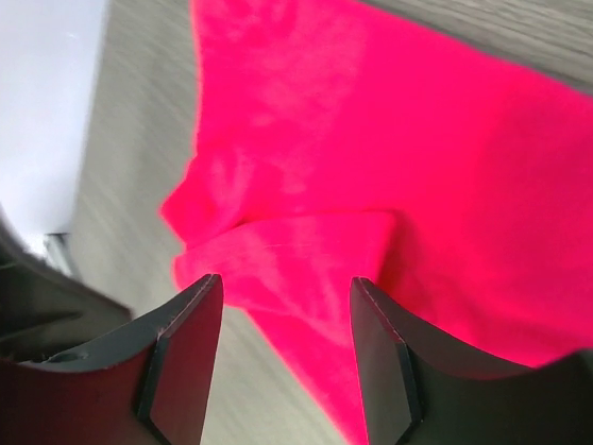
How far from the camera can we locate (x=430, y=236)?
0.621 feet

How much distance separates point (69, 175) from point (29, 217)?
8.4 cm

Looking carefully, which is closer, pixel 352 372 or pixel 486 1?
pixel 486 1

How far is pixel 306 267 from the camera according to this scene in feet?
0.75

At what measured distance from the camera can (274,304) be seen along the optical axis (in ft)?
0.81

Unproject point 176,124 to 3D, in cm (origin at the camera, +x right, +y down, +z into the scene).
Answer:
(-9.7, -7.9, 34.0)

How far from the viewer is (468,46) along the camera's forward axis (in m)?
0.17

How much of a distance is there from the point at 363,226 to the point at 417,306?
1.81 inches

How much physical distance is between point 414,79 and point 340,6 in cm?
5.6

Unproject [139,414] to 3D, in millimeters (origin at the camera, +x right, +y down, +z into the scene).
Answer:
(-26, 32, 68)

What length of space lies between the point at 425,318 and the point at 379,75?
0.382 feet

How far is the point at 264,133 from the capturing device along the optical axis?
0.24m

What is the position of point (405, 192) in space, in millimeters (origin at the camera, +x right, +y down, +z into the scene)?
(51, -14, 196)

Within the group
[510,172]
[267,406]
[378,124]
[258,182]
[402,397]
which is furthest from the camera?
[267,406]

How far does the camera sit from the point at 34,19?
418 mm

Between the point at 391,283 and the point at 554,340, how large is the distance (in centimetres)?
7.0

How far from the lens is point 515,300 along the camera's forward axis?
0.17 m

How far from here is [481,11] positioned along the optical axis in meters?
0.18

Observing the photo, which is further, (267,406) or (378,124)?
(267,406)

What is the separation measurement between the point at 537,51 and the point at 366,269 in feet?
0.38

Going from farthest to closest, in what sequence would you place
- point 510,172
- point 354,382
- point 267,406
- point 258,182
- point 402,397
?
point 267,406, point 258,182, point 354,382, point 510,172, point 402,397

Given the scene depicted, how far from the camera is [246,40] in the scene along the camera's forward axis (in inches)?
9.48

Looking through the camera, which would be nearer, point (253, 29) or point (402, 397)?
point (402, 397)
